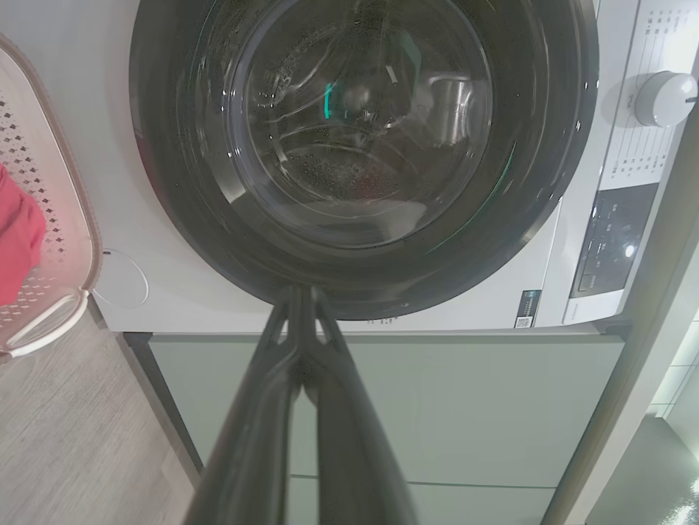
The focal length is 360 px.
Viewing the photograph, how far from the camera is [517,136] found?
40.9 centimetres

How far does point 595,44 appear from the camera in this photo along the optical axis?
362 millimetres

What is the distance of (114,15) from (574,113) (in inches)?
20.04

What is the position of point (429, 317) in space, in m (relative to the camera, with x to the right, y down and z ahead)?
(0.122, 0.085, 0.566)

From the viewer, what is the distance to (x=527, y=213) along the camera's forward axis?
0.434 metres

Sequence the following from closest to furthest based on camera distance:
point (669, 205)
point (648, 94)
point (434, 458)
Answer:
point (648, 94), point (669, 205), point (434, 458)

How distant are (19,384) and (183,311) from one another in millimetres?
256

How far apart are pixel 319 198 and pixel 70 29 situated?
0.364m

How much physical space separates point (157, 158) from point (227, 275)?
0.566ft

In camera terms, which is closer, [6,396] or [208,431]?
[6,396]

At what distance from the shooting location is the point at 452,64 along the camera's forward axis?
16.22 inches

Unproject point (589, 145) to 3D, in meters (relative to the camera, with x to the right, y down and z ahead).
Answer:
(0.280, -0.137, 0.448)

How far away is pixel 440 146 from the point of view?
443mm

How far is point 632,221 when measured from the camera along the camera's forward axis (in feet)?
1.647

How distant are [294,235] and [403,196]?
6.22 inches

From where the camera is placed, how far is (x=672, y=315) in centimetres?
55.1

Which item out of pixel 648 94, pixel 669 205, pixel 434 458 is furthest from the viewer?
pixel 434 458

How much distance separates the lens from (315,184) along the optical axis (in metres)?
0.505

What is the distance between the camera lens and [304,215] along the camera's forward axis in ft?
1.700

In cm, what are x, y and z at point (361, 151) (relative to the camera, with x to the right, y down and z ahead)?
(1.5, -14.5, 48.1)

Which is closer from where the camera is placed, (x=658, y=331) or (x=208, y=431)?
(x=658, y=331)

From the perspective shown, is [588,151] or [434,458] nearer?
[588,151]

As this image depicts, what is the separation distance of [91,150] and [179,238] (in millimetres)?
164
